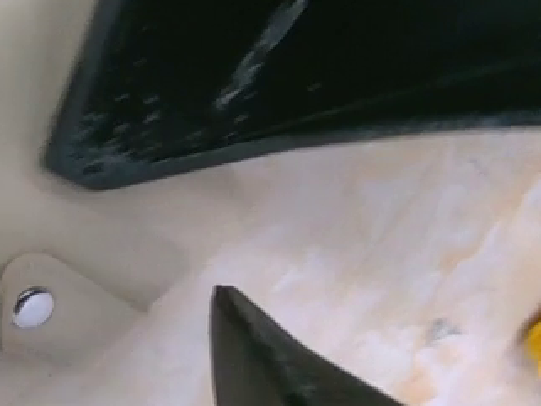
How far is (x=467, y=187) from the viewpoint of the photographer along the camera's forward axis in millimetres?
229

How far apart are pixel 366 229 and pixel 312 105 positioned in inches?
4.21

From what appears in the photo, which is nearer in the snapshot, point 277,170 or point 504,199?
point 277,170

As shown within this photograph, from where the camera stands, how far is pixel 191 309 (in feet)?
0.632

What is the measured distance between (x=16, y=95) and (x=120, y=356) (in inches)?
3.09

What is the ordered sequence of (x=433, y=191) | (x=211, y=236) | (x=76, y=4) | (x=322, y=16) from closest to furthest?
(x=322, y=16), (x=76, y=4), (x=211, y=236), (x=433, y=191)

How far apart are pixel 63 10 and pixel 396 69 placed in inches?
2.70

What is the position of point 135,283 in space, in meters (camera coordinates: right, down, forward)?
(-0.033, 0.020, 0.178)

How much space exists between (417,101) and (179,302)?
0.101 metres

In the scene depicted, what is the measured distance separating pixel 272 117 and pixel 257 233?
0.269 feet

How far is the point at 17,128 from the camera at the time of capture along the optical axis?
144mm

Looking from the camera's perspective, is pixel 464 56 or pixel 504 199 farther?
pixel 504 199

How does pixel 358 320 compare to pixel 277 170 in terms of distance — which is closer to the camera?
pixel 277 170

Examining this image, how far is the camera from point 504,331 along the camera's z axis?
0.903ft

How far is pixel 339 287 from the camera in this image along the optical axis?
21.9cm

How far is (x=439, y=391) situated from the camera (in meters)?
0.272

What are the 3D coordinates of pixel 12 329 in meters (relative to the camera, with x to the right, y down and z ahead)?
(-0.060, 0.030, 0.163)

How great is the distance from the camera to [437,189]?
0.222 meters

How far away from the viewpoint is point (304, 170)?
0.192 metres

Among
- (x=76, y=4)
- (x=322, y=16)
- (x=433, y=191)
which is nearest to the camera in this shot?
(x=322, y=16)

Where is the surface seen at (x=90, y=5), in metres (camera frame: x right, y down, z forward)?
(-0.036, -0.039, 0.141)

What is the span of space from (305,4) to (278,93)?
0.018m

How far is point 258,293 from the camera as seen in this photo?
203 millimetres
